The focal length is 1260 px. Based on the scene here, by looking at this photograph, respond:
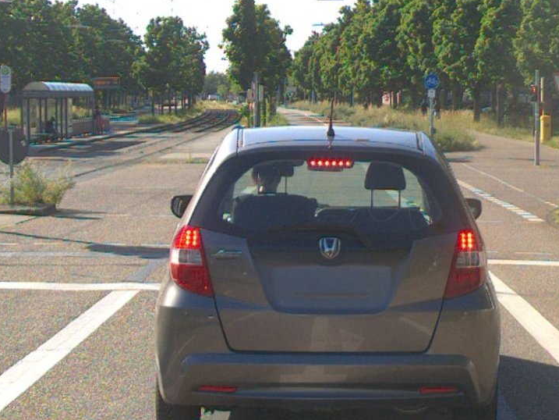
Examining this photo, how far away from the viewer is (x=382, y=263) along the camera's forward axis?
572 cm

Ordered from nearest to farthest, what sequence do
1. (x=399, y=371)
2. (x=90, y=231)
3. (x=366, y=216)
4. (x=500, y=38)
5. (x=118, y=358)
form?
(x=399, y=371) < (x=366, y=216) < (x=118, y=358) < (x=90, y=231) < (x=500, y=38)

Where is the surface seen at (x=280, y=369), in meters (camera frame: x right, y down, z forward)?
(0.01, 0.68, 5.70)

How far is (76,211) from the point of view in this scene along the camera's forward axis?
23.1 m

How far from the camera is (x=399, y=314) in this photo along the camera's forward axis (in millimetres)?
5704

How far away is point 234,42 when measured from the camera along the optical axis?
2232 inches

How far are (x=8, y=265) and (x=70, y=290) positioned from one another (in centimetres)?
231

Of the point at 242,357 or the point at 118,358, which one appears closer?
the point at 242,357

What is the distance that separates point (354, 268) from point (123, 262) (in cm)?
899

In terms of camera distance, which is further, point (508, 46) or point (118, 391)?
point (508, 46)

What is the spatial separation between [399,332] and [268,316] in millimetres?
590

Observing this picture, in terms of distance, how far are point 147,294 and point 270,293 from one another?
6168 mm

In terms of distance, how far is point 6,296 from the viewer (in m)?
11.7

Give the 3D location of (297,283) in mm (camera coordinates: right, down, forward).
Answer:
(85, 318, 5776)

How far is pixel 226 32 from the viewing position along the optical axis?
186 ft

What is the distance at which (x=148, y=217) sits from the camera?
21466 mm

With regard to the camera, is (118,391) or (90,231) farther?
(90,231)

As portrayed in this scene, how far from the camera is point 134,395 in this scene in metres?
7.39

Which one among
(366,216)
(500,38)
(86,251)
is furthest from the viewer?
(500,38)

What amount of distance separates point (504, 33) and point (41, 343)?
58.5 metres

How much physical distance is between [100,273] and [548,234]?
8.28 meters

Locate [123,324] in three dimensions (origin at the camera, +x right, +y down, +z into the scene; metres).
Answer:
(-1.21, 0.84, 10.00)

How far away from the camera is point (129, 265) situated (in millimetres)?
14204
